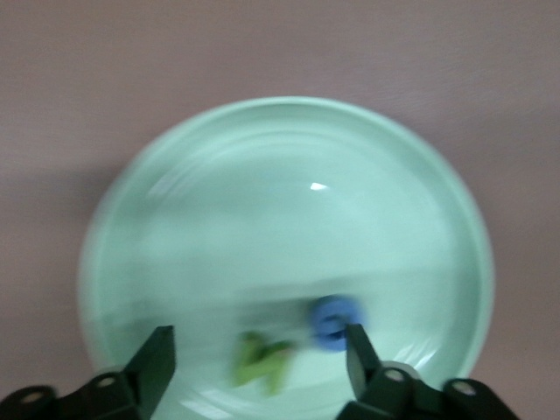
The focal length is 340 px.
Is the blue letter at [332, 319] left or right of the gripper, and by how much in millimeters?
39 mm right.
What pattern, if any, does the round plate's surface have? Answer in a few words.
None, plain and glossy
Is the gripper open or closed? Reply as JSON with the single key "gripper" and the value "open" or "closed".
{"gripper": "open"}
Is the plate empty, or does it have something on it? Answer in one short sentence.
The plate has two small objects on it.
